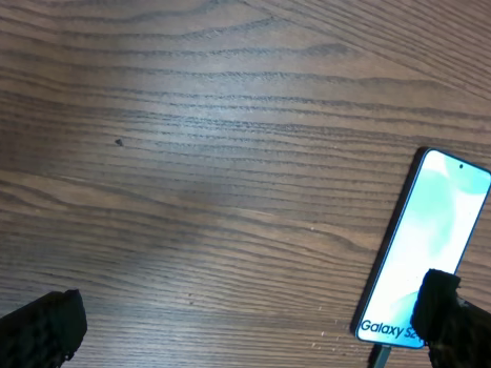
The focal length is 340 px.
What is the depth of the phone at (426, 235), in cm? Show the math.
Real span: about 15.5 cm
Edge pixels: (383, 343), (458, 158)
Span in the image = sqrt((458 - 383)^2 + (343 - 158)^2) = 200 px
Depth = focal length * real span / span in the image = 340 * 15.5 / 200 = 26.4 cm
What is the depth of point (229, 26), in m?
0.196
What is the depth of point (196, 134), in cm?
20.3
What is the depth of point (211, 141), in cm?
20.6
